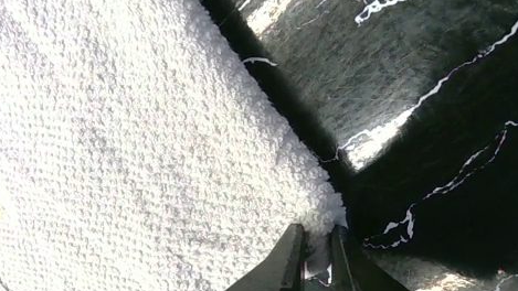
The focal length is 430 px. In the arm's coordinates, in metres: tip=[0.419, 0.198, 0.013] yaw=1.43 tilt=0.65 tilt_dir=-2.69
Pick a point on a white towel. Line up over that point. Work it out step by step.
White towel: at (137, 173)
Going straight down, the gripper lands at: (317, 233)
Offset right in the picture ≈ -0.080 m
Offset up in the picture ≈ 0.012 m
Picture right, in the arm's axes = (cos(yaw), sin(yaw)) = (cos(1.43), sin(1.43)) = (0.140, 0.990)
Picture up, in the arm's axes = (-sin(yaw), cos(yaw)) = (-0.990, 0.140)
Move = offset right * picture right + offset up * picture up = -0.080 * (0.140, 0.990) + 0.012 * (-0.990, 0.140) = (-0.023, -0.078) m
Target = tip + move = (0.419, 0.198) + (-0.023, -0.078) = (0.396, 0.120) m
Distance to move = sqrt((-0.023)^2 + (-0.078)^2) = 0.081 m
Lined up to begin with (within 0.02 m)? 0.081 >= 0.02, so no
